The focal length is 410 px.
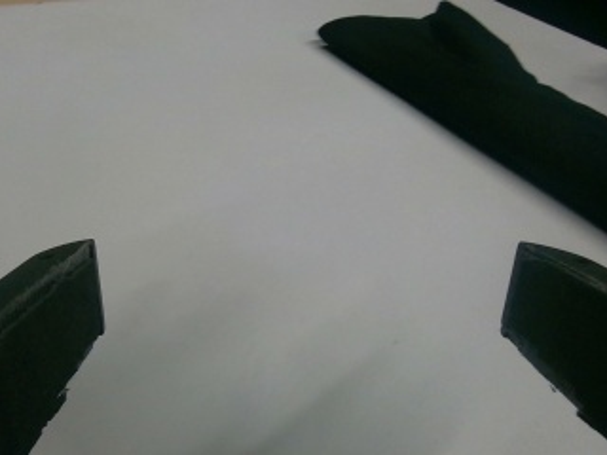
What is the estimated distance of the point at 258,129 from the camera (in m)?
0.269

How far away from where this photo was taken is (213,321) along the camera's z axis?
16.8 cm

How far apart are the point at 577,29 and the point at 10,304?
759mm

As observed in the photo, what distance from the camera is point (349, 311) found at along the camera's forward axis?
187 mm

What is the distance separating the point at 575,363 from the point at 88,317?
92 mm

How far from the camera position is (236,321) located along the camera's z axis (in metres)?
0.170

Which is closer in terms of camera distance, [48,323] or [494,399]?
[48,323]

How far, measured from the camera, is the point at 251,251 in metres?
0.198

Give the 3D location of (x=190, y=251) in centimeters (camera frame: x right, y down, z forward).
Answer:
(-5.3, 1.1, 18.9)

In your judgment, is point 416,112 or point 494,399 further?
point 416,112

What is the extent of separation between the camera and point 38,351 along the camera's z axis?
62 millimetres

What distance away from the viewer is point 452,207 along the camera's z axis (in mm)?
259

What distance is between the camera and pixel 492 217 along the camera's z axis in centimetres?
26.1

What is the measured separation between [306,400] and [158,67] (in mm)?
256

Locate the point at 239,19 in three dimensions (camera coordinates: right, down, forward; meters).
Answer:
(-0.062, -0.200, 0.391)

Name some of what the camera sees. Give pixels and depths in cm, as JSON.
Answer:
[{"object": "cloth", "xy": [530, 114], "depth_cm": 34.0}]

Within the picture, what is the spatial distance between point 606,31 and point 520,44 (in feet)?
0.593

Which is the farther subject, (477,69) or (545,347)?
(477,69)
